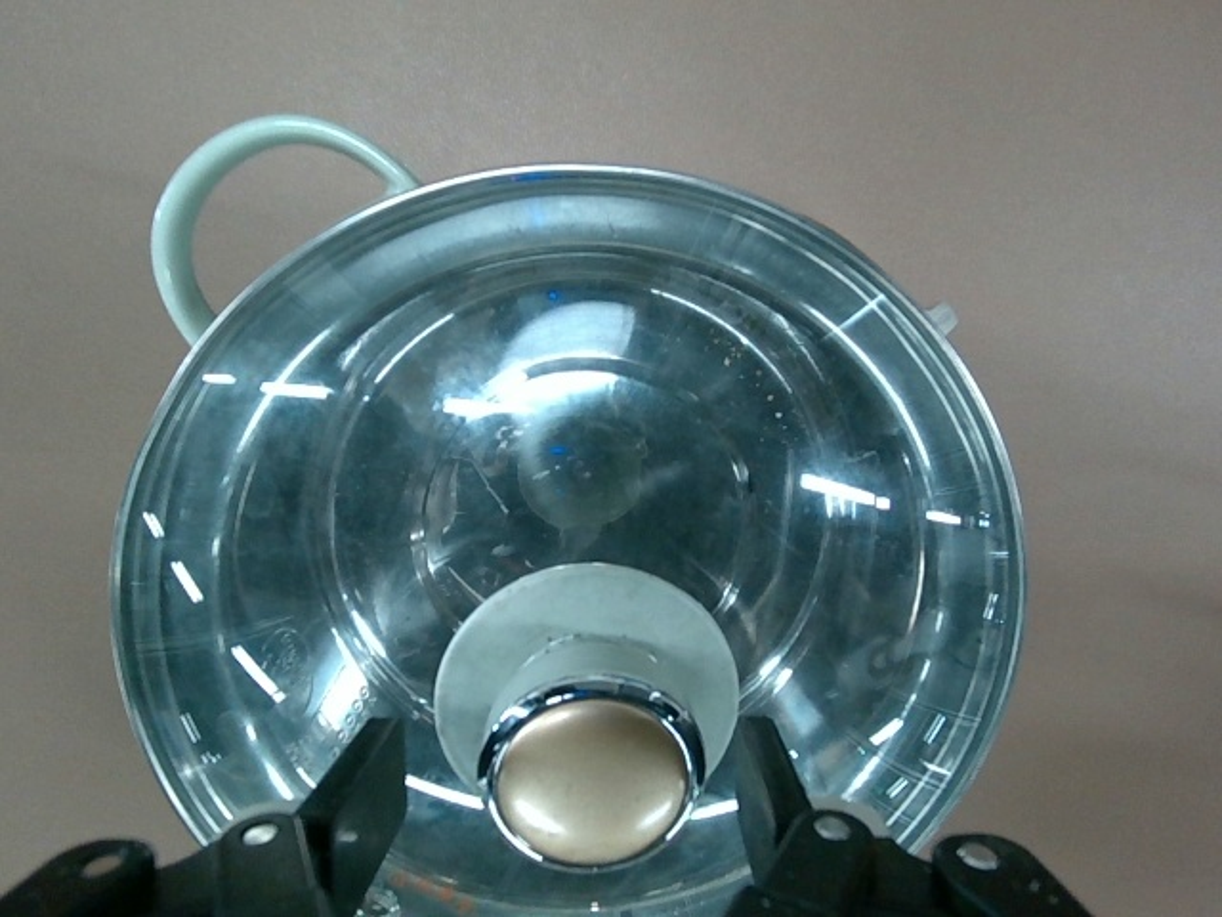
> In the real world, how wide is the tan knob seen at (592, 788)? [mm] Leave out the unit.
38
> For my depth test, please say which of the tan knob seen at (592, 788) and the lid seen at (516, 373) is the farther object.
lid
